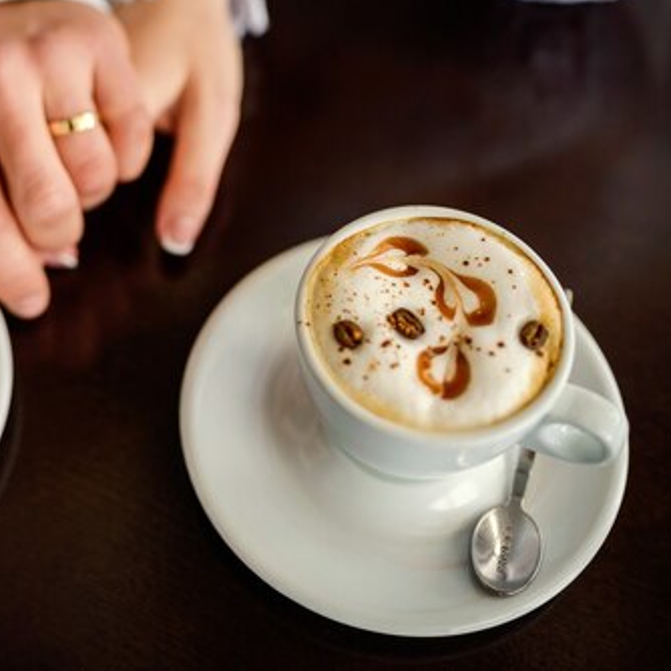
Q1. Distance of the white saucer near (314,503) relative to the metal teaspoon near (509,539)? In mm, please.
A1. 67

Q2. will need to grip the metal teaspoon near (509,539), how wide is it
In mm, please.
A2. 23

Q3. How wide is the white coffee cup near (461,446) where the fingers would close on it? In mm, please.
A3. 83

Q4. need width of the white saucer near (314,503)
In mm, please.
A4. 147

